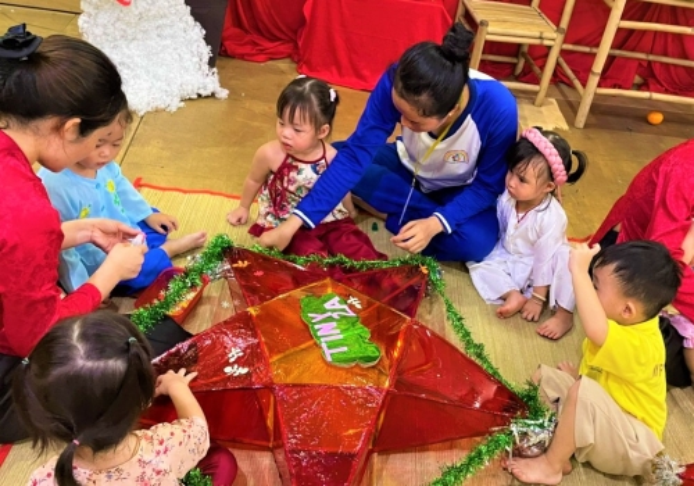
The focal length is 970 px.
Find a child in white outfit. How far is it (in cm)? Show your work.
Location: (532, 236)
Edges: (526, 320), (543, 131)
Size in pixels = sqrt((543 - 526)**2 + (320 - 131)**2) = 190 px
Actual size ~ 49.0 cm
Depth = focal length * actual size / size in pixels = 970 * 49.0 / 190 = 250.2 cm
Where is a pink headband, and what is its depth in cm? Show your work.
Location: (547, 154)
Edges: (529, 128), (565, 181)
Size in pixels = sqrt((565 - 529)**2 + (181 - 128)**2) = 64 px
Actual size ~ 15.9 cm
Depth = focal length * actual size / size in pixels = 970 * 15.9 / 64 = 241.0 cm
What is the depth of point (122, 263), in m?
2.10
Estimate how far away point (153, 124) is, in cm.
312.3
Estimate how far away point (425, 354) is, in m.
2.21
